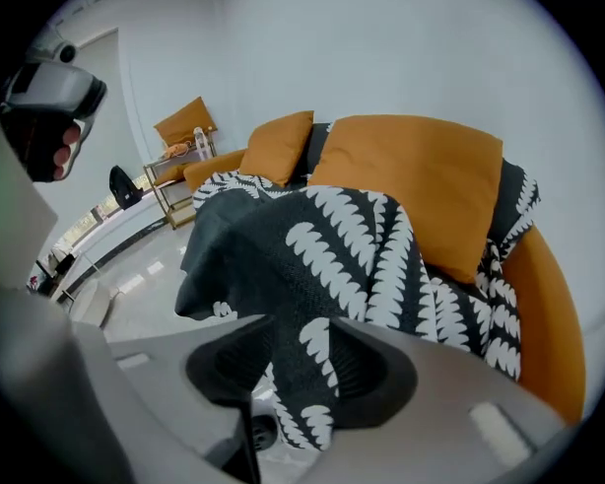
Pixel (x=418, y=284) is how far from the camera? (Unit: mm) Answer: about 165 mm
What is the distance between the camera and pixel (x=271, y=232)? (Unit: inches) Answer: about 7.7 in
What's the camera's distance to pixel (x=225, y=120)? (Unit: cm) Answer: about 119.6 cm
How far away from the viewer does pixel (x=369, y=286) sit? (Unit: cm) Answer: about 18.5 cm
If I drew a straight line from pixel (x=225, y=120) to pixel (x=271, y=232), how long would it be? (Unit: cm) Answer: about 177.6 cm
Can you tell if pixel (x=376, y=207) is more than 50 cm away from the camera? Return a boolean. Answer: false
